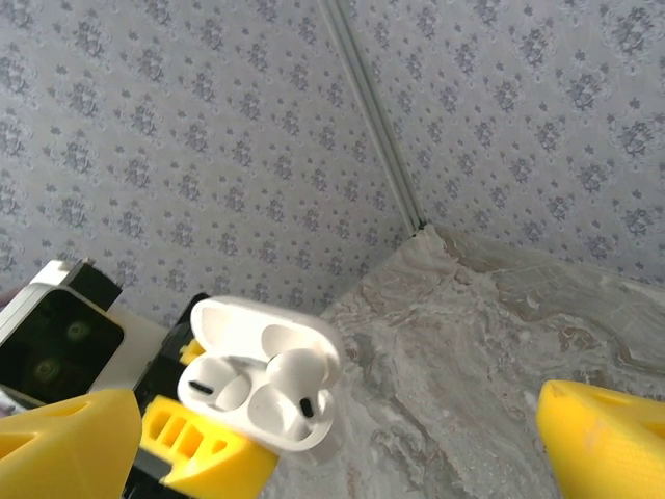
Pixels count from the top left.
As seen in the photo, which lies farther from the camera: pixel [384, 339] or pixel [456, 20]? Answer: Of the two, pixel [384, 339] and pixel [456, 20], the farther is pixel [384, 339].
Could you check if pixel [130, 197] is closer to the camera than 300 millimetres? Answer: No.
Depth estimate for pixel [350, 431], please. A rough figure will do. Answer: Pixel [350, 431] appears at a camera distance of 608 millimetres.
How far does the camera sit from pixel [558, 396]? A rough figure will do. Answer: The z-distance from the camera to pixel [558, 396] is 87 millimetres.
